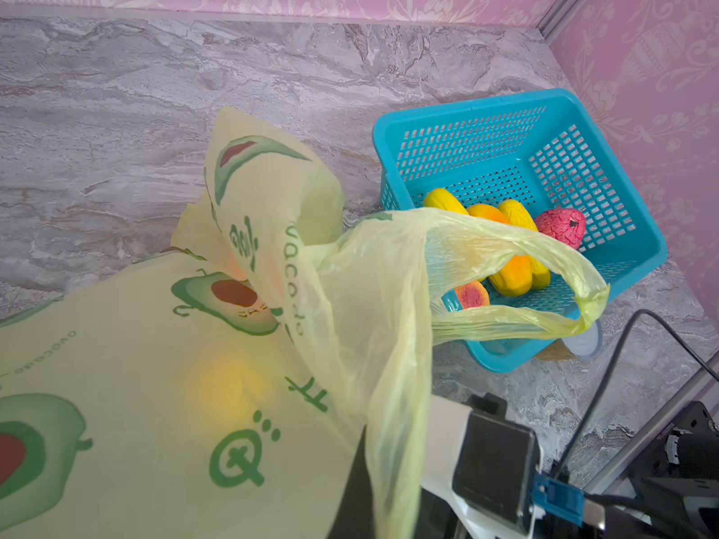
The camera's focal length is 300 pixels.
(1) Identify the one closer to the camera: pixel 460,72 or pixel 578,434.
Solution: Pixel 578,434
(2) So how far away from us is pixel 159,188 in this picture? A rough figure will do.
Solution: 13 inches
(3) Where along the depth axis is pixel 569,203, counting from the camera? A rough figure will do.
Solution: 18 inches
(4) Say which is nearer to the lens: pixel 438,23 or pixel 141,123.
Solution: Pixel 141,123
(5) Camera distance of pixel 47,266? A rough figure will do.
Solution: 12 inches
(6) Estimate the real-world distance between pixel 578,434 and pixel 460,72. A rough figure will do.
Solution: 22 inches
